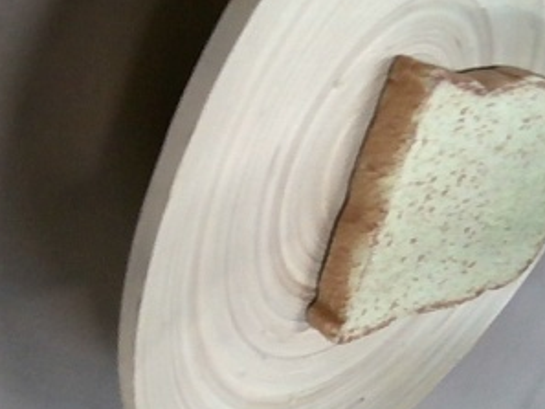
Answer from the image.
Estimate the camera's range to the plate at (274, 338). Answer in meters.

around 0.287 meters

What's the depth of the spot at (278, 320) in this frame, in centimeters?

around 28.6 centimeters

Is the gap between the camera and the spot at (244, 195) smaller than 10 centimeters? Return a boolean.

false

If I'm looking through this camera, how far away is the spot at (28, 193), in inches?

around 7.4 inches

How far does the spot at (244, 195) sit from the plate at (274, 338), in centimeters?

around 7.8 centimeters

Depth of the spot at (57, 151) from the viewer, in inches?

around 7.4 inches

